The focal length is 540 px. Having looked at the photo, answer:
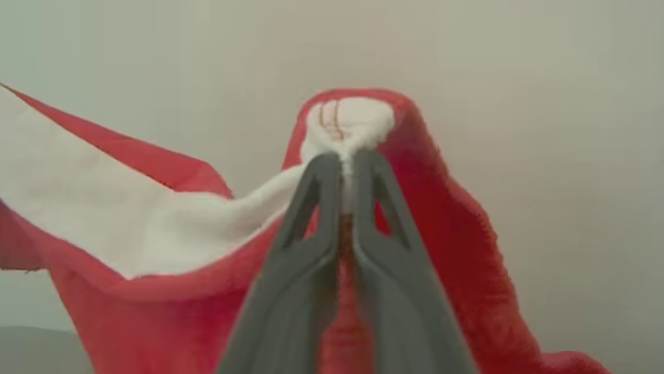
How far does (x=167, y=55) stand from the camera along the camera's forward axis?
0.478 metres

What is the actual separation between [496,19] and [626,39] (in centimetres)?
7.2

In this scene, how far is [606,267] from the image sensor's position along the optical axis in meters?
0.346

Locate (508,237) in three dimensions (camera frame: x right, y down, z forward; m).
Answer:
(0.128, 0.036, 0.377)

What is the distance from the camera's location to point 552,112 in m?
0.315

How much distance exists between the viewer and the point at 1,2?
1.773ft

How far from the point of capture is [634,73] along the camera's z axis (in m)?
0.279

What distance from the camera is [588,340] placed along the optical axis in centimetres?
38.1

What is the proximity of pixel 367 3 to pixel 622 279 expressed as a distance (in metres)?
0.249

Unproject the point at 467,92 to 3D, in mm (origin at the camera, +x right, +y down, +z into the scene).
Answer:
(89, -61, 338)

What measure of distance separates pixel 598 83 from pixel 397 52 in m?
0.127

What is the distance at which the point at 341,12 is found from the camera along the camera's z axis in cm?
36.2

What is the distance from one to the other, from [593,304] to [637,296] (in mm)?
30

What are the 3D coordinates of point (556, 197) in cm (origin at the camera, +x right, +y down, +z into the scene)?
(14.8, 0.7, 34.0)

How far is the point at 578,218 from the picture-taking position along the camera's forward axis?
0.339 metres

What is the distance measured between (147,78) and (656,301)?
45.3cm

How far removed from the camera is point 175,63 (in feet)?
1.562
